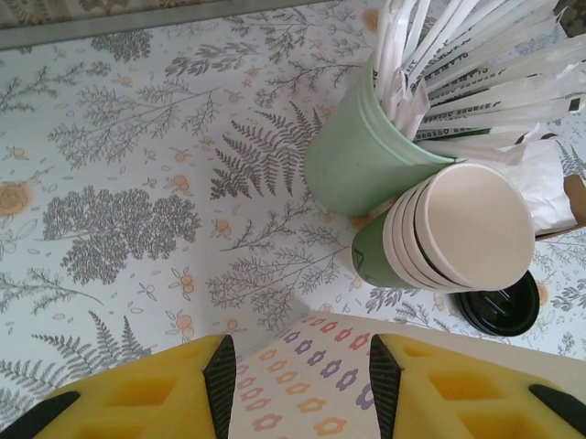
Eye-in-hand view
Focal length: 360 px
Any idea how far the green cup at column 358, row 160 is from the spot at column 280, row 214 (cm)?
Approx. 11.2 cm

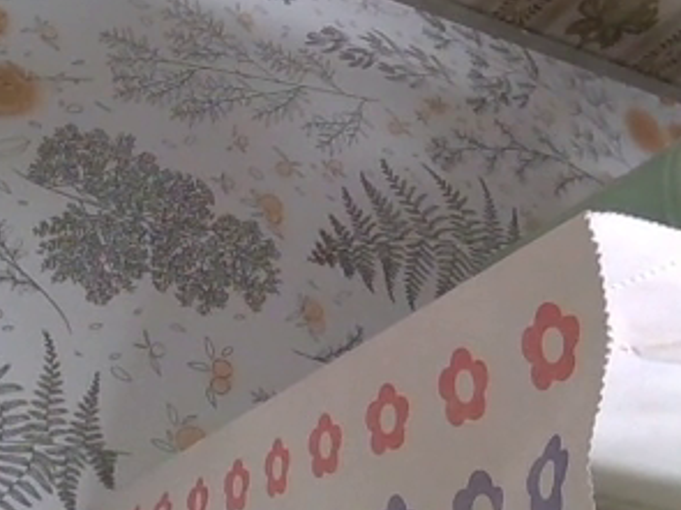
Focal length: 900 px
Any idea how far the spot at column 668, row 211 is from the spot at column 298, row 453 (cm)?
Approx. 24.9 cm

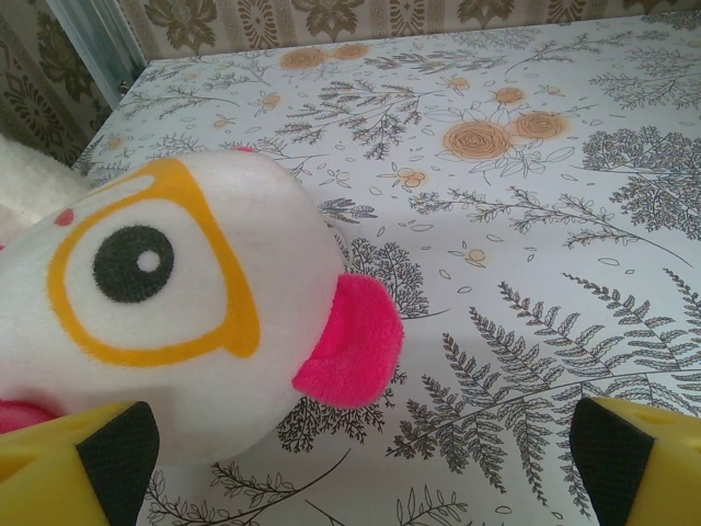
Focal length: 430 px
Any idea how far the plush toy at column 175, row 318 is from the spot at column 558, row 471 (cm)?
Approx. 13.2 cm

